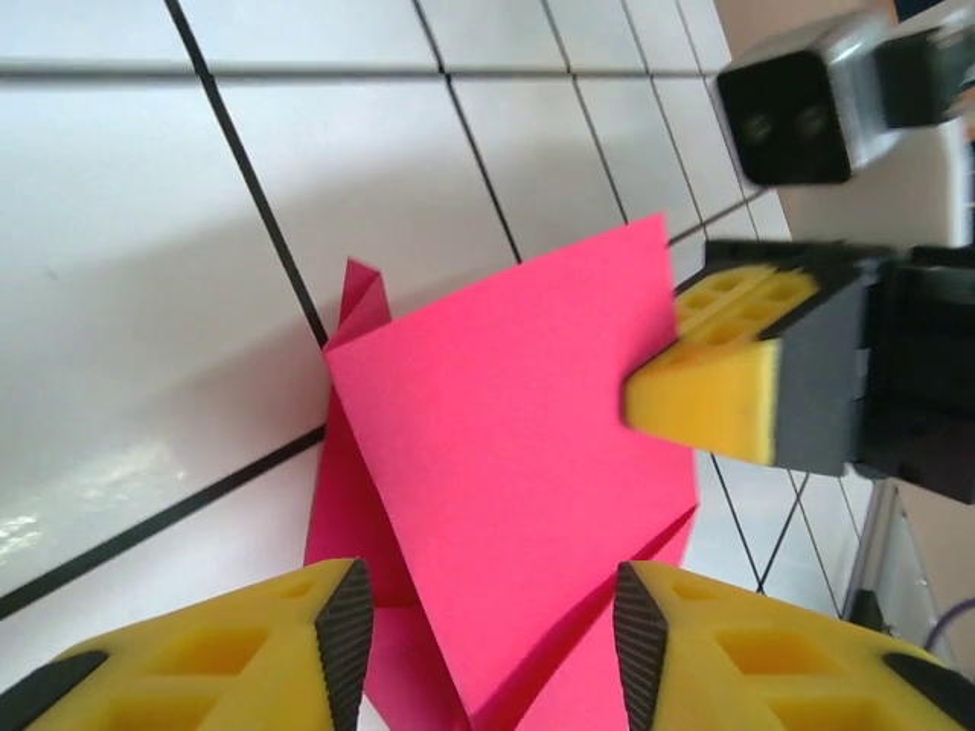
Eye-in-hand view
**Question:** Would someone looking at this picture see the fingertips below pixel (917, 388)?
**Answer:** Yes.

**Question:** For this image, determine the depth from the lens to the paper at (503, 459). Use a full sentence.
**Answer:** From the lens, the paper at (503, 459) is about 14.0cm away.

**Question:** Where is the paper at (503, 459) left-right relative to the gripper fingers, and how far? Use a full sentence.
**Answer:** Relative to the jaws, the side-to-side position of the paper at (503, 459) is 0.3cm right.

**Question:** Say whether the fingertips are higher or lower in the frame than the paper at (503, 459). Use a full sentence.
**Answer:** In the frame, the fingertips appear lower than the paper at (503, 459).

